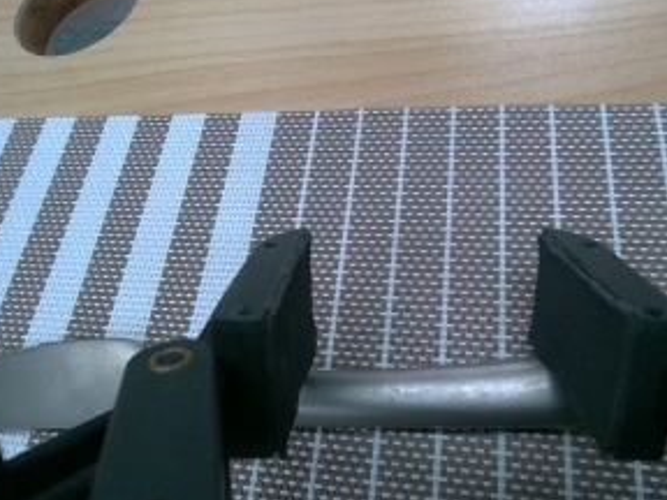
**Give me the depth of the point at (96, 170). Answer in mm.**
155

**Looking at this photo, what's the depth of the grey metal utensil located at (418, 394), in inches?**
4.0

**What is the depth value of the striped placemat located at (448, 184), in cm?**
12.5

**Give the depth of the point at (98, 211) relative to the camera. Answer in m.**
0.149

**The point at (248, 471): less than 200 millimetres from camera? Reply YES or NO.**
YES

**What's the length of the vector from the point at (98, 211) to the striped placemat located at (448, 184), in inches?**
3.9

